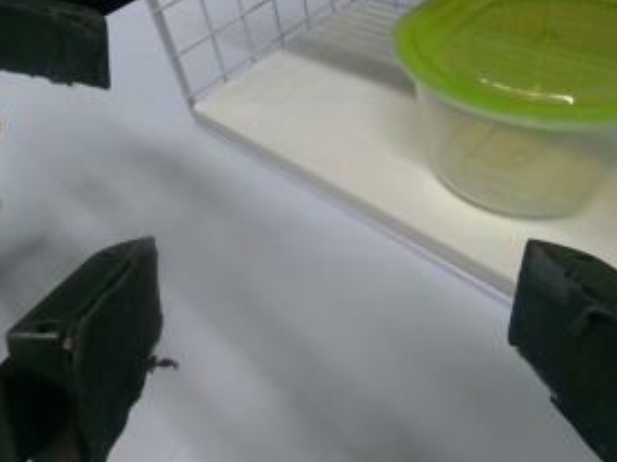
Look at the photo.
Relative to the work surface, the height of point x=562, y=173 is 0.043 meters.
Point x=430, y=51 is 0.074 meters above the work surface.
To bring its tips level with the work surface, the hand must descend 0.080 meters.
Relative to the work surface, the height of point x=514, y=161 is 0.048 meters.
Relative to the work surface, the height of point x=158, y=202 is 0.000 meters.
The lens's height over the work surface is 0.170 meters.
